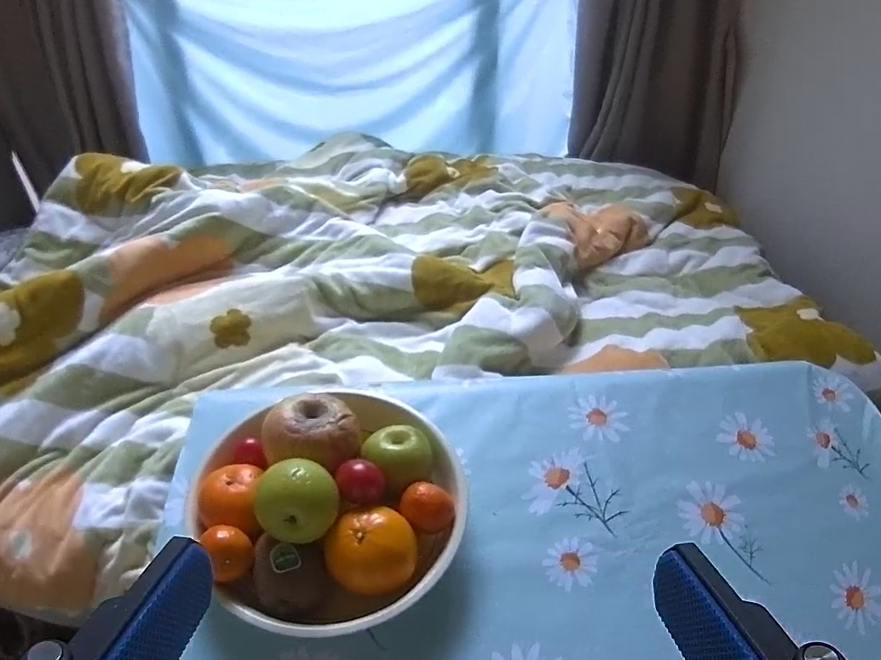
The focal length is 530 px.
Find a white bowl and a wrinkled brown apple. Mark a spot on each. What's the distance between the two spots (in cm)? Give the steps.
White bowl: pixel (452, 469), depth ≈ 36.0 cm
Wrinkled brown apple: pixel (312, 428), depth ≈ 34.1 cm
Gap in the image plane ≈ 9.8 cm
Depth gap = 36.0 - 34.1 = 1.9 cm
Straight-line distance = sqrt(gap in the image plane^2 + depth gap^2) = sqrt(9.8^2 + 1.9^2) = 10.0 cm
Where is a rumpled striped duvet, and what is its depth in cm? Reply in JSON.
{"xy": [312, 282], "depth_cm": 80.8}
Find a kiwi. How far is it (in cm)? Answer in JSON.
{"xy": [290, 577], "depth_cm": 29.5}
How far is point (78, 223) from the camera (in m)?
0.856
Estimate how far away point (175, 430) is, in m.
0.652
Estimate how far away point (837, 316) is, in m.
0.893
